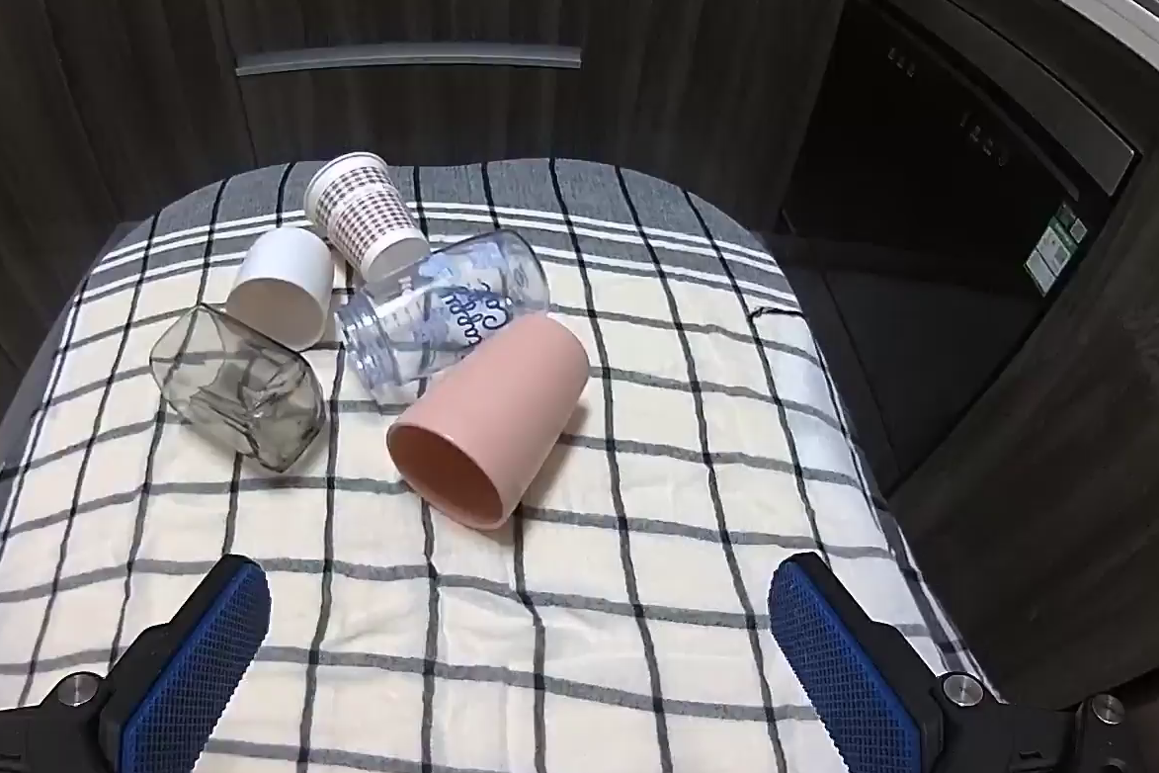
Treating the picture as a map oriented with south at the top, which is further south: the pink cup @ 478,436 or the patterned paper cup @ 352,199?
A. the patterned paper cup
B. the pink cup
A. the patterned paper cup
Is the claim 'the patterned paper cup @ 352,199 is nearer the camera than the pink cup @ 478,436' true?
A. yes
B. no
B. no
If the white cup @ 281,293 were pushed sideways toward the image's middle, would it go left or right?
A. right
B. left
A. right
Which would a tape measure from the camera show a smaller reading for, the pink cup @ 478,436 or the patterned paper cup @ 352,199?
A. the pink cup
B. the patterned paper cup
A. the pink cup
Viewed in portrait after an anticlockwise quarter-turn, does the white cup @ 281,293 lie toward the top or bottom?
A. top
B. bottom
B. bottom
